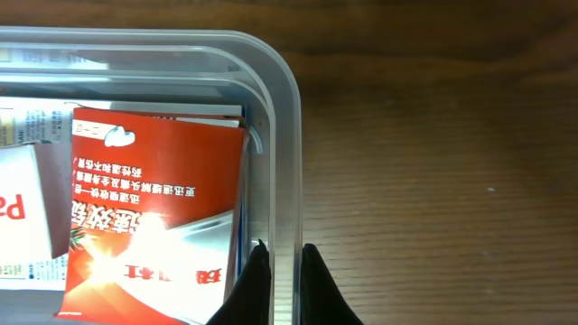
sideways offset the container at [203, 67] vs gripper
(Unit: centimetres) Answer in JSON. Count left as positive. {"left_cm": 4.9}
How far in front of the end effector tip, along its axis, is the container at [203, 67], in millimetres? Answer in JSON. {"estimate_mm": 107}
